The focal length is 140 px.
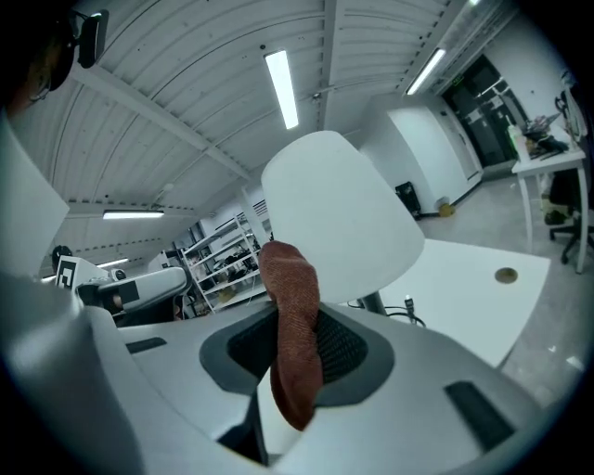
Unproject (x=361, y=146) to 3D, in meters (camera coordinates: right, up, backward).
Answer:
(1.790, 2.457, -3.418)

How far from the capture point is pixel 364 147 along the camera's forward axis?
10.967 feet

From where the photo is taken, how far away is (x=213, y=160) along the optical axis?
2.208 m

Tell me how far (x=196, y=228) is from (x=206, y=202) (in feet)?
11.107

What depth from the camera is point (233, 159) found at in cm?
249.3

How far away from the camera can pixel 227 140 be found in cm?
194.8

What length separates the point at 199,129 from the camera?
1432 millimetres

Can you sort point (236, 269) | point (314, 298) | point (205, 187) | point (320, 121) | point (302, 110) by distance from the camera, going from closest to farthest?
point (314, 298) → point (302, 110) → point (320, 121) → point (205, 187) → point (236, 269)

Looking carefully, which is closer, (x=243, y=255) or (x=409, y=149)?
(x=409, y=149)

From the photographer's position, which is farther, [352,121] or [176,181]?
[352,121]

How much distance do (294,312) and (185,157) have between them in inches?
108.88

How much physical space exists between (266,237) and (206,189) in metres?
1.893

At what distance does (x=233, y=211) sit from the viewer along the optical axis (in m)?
5.900

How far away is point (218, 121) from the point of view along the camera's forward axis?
150.8 cm

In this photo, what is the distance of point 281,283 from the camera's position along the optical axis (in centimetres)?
8.3

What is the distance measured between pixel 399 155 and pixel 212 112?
11.289ft

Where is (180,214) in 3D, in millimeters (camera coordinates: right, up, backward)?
(-2952, 448, -2900)
